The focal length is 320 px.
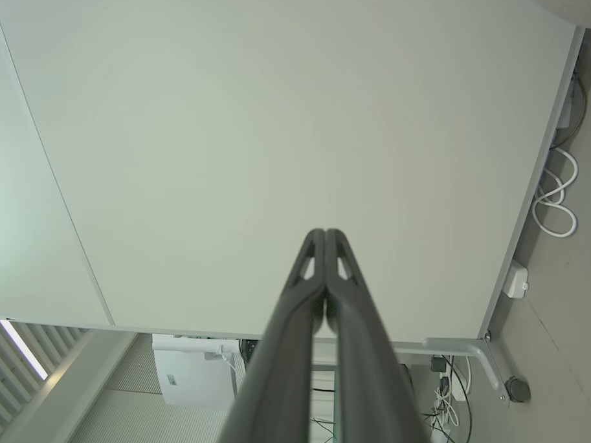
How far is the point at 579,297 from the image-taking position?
1.961ft

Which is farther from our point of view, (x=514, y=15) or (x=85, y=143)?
(x=85, y=143)

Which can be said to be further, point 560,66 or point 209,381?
point 209,381

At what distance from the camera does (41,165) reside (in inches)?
31.99

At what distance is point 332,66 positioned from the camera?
24.36 inches

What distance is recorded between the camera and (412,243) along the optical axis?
2.590ft

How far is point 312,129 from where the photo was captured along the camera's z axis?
68.3 centimetres

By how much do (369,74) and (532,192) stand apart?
0.466m

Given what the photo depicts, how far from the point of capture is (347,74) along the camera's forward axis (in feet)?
2.039

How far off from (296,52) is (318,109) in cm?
11.5

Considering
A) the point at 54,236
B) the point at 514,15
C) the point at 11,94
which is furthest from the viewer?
the point at 54,236

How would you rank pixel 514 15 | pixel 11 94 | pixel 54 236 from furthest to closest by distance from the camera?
pixel 54 236, pixel 11 94, pixel 514 15

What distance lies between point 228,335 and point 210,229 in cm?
39.6

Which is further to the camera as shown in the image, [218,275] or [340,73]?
[218,275]

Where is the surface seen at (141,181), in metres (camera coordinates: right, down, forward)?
(-0.371, -0.097, 0.801)

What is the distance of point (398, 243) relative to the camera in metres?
0.793

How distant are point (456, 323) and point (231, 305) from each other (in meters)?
0.681

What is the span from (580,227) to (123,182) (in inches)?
41.26

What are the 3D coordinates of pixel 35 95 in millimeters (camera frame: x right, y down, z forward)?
(-572, -279, 730)

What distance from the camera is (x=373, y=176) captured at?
716mm

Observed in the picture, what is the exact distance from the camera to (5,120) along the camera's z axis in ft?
2.498

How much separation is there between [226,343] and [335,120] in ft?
2.799

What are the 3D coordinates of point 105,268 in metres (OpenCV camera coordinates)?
(-0.548, 0.137, 0.960)
